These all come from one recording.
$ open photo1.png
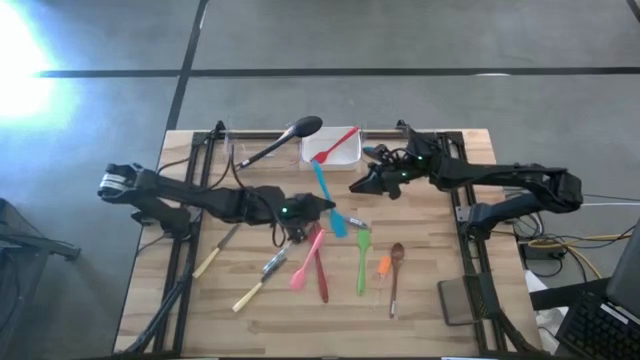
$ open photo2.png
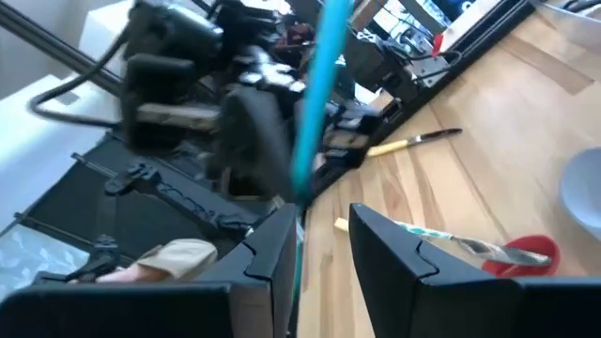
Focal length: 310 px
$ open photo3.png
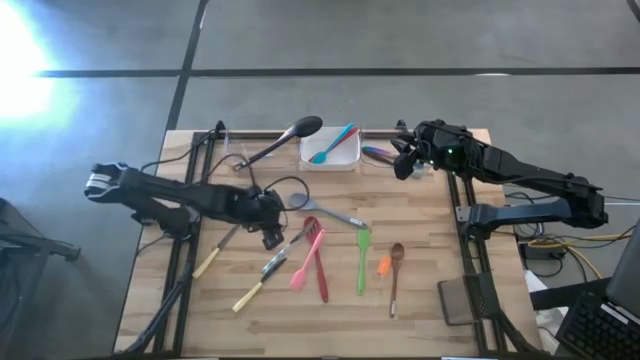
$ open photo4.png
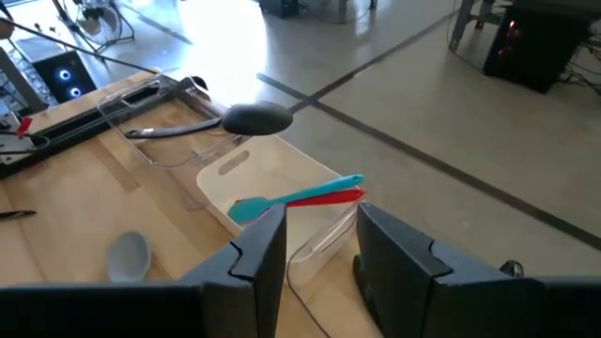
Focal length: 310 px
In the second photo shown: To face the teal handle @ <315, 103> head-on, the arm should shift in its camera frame up.
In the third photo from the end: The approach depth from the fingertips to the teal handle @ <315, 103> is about 6.1 cm.
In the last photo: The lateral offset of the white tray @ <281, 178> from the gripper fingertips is 4.0 cm left.
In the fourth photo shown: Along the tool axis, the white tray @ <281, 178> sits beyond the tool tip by 36.2 cm.
